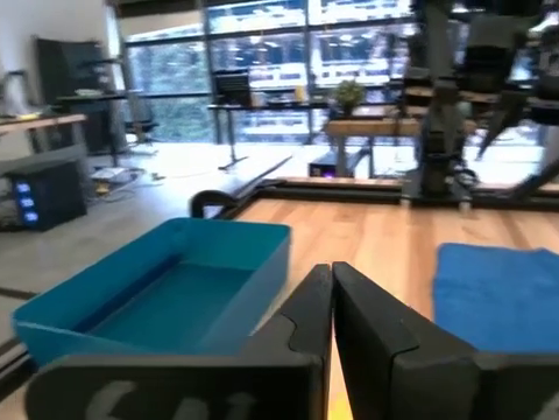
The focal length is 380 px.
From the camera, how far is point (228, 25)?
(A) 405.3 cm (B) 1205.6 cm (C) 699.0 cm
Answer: (A)
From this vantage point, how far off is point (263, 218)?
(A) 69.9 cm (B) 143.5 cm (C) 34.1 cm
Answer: (A)
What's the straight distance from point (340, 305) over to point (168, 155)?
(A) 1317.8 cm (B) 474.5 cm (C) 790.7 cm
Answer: (B)
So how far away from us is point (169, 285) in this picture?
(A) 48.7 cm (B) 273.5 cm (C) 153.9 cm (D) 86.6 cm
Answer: (A)
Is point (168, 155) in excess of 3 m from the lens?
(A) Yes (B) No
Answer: (A)
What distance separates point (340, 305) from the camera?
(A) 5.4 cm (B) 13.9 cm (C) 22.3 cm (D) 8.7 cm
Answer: (D)
